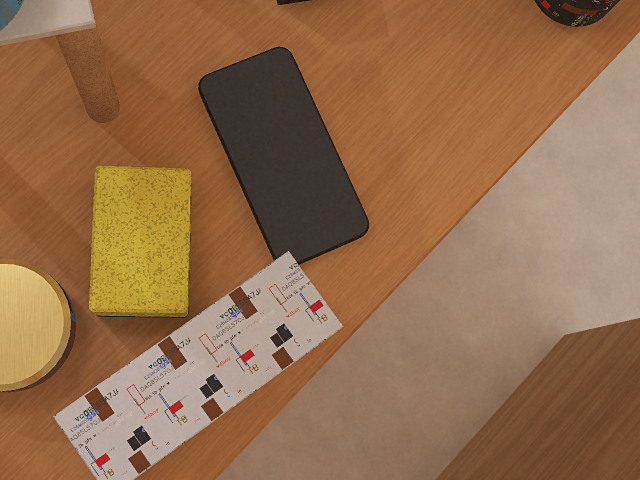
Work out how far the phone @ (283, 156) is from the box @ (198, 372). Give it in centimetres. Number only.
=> 18.0
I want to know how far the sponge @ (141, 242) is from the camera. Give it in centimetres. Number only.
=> 67.0
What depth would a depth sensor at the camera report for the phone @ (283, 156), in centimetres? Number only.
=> 71.9
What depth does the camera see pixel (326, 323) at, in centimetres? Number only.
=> 62.6
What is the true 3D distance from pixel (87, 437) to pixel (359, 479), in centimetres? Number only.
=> 98.1
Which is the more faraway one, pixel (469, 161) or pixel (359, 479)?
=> pixel (359, 479)
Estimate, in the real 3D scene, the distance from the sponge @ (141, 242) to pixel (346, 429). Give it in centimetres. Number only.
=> 92.8
